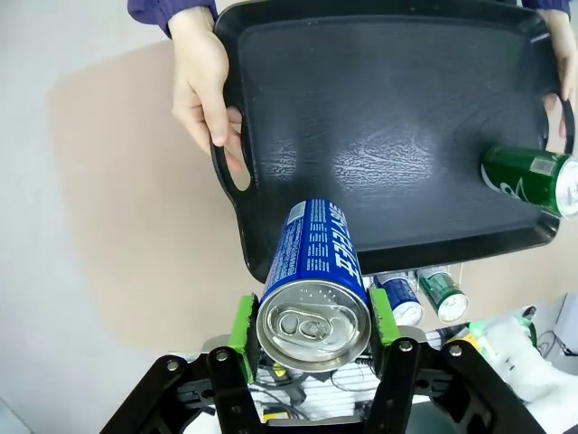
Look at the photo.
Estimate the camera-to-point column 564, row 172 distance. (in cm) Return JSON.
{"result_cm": 20.3}
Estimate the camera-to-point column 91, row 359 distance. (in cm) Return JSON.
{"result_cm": 143.8}
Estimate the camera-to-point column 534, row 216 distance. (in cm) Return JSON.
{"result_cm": 35.1}
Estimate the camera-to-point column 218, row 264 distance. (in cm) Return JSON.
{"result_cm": 56.9}
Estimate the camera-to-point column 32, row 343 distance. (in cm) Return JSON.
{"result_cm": 142.3}
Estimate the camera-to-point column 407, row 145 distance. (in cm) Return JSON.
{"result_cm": 33.3}
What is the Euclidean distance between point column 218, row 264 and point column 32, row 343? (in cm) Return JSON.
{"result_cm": 176.2}
